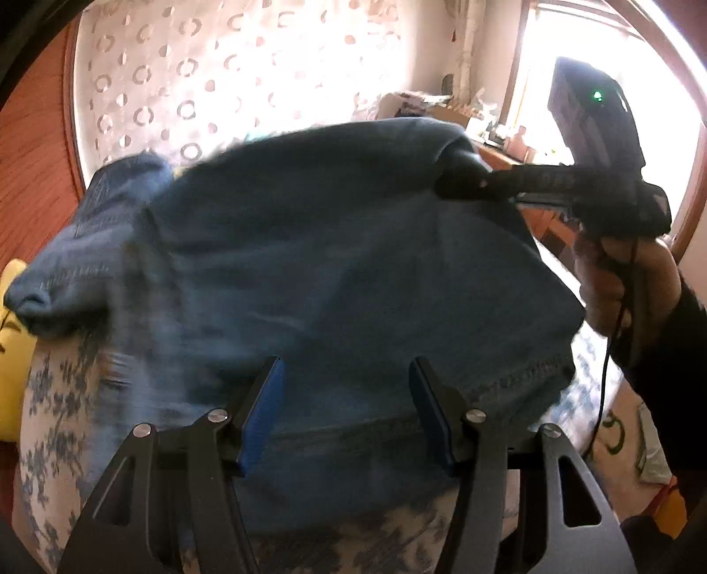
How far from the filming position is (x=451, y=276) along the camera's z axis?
0.136 m

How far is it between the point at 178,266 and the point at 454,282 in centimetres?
16.0

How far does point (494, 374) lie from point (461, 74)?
2.155m

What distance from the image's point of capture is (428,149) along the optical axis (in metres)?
0.142

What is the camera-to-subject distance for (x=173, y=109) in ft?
3.793

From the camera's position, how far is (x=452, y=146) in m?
0.141

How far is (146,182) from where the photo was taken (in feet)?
0.747

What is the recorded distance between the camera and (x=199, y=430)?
6.3 centimetres

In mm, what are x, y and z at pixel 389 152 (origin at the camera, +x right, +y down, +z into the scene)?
(25, -85, 143)

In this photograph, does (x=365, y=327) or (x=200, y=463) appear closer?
(x=200, y=463)

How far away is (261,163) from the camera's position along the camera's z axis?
0.488 feet

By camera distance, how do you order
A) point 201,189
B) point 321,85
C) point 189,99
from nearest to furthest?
point 201,189 → point 189,99 → point 321,85

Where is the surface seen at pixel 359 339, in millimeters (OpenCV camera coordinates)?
(6, 21, 132)

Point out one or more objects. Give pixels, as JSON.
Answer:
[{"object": "patterned curtain", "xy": [199, 80]}]

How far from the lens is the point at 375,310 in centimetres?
13.9

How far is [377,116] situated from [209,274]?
207.2 cm

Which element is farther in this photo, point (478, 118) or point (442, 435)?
point (478, 118)

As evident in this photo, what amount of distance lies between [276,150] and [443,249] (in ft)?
0.376
